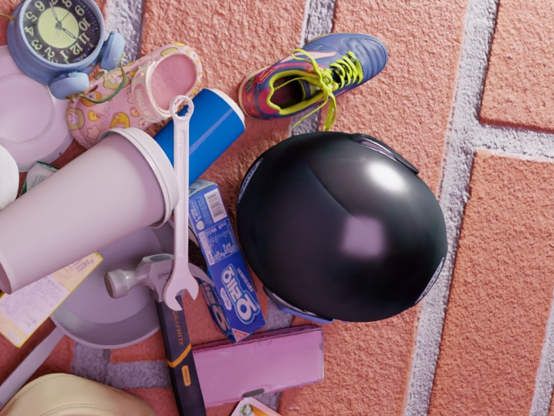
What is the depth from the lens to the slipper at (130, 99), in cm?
92.5
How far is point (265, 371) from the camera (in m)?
1.060
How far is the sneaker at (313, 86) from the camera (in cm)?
101.5
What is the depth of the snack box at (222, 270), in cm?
101.8
